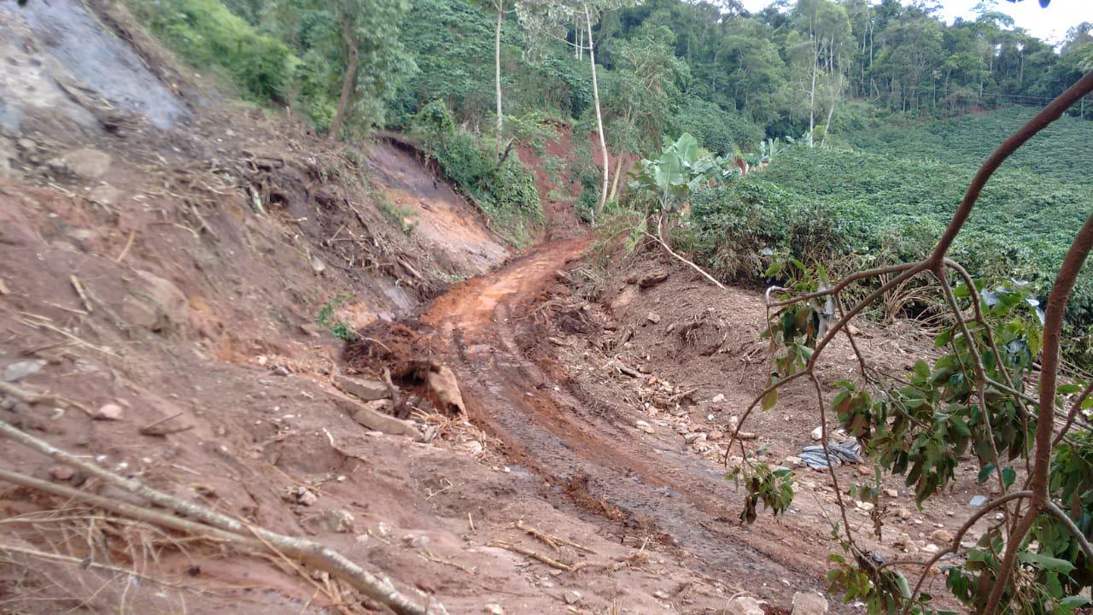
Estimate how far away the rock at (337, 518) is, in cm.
369.7
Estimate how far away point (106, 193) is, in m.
6.492
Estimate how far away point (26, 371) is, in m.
3.553
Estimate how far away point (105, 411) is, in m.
3.512
